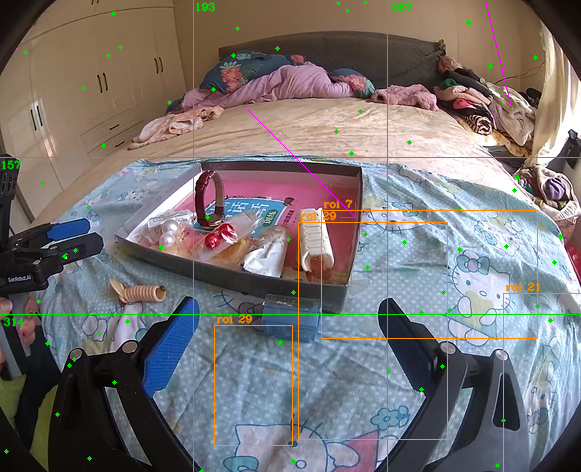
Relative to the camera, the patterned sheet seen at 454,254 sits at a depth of 0.197 m.
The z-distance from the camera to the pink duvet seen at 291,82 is 1.173 m.
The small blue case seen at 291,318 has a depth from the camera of 0.156 m.
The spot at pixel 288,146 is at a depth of 0.509 m.
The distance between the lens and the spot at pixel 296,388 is 0.141 m.
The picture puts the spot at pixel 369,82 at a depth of 1.134 m.
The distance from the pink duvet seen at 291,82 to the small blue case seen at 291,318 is 1.468 m.
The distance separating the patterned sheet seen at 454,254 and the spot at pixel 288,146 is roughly 0.435 m.
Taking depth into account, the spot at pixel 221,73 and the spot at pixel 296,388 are 1.551 m apart.
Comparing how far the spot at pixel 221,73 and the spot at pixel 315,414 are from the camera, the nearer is the spot at pixel 315,414.
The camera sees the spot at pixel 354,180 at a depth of 0.327 m.
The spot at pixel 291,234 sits 0.260 m from the camera.
